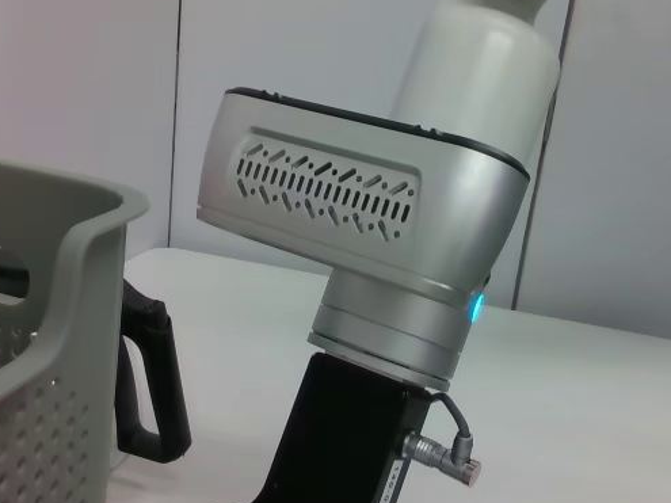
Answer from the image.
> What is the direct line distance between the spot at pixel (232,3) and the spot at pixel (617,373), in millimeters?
Around 519 millimeters.
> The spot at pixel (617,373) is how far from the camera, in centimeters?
Close to 70.9 centimeters.
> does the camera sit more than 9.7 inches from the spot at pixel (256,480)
yes
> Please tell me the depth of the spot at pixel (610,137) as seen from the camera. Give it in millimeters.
Estimated at 796 millimeters.
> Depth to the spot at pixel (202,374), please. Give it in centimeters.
62.0 centimeters from the camera.
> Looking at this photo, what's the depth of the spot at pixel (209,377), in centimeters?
Roughly 61.9 centimeters.
